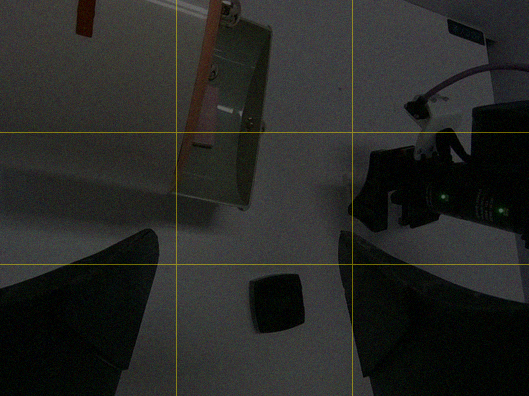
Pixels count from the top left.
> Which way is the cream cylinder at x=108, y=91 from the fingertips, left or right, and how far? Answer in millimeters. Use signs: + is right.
-74
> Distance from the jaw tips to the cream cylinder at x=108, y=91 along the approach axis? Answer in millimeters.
69
